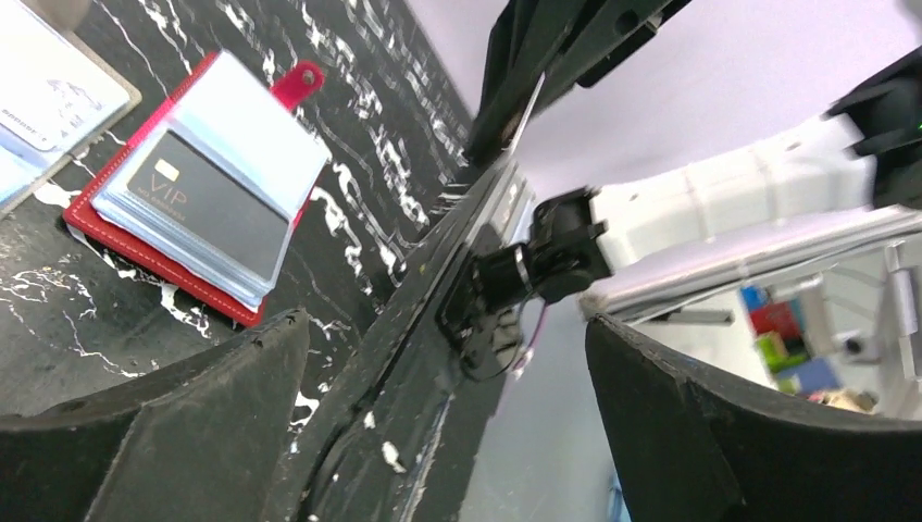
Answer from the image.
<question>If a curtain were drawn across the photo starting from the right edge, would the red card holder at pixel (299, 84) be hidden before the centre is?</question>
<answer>No.</answer>
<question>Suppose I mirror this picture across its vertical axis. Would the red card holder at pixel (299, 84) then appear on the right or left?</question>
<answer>Right.</answer>
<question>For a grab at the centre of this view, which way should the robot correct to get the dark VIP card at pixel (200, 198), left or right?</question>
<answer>Left.</answer>
